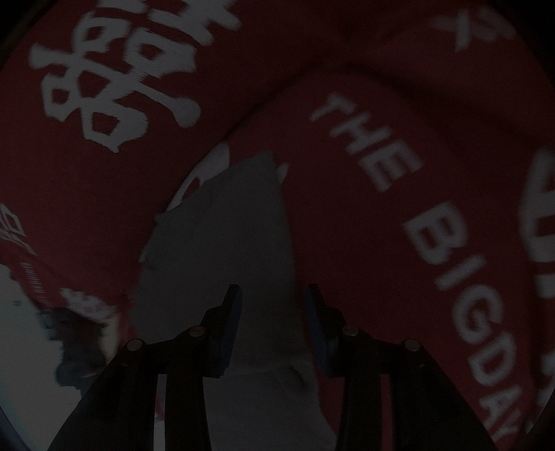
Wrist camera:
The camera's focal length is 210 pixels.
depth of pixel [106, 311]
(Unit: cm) 59.8 cm
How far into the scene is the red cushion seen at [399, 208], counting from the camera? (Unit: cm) 10.3 cm
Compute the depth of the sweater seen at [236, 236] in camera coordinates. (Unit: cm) 16.7 cm
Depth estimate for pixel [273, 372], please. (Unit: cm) 13.2 cm
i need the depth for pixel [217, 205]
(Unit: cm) 18.7 cm
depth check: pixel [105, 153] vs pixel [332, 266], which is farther pixel [105, 153]
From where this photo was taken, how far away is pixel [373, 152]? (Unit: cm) 11.7 cm
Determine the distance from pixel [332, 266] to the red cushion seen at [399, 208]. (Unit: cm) 5.2 cm
